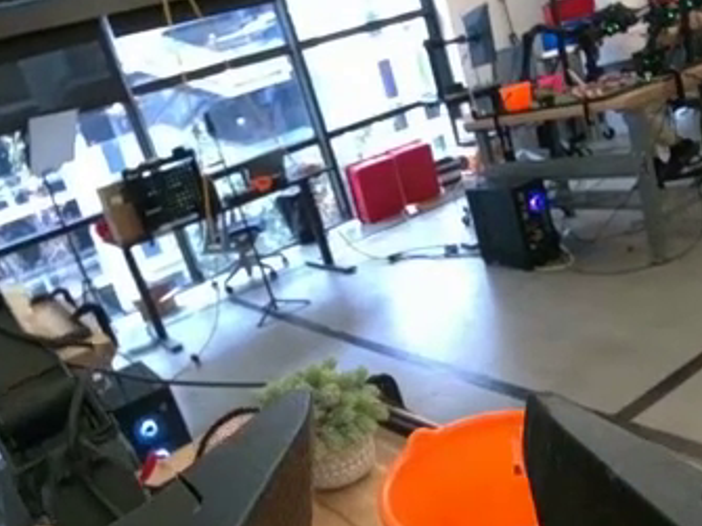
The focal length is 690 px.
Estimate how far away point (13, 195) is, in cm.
441.4
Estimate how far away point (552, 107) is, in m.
3.563
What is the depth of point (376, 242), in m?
5.381
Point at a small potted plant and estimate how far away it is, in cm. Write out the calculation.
Position in the image: (346, 403)
Edges: (303, 369), (367, 472)
Span in pixels = sqrt((367 - 303)**2 + (472 - 369)**2) = 121 px
Actual span ~ 13.8 cm
Distance = focal length * actual span / span in pixels = 690 * 13.8 / 121 = 78.7 cm
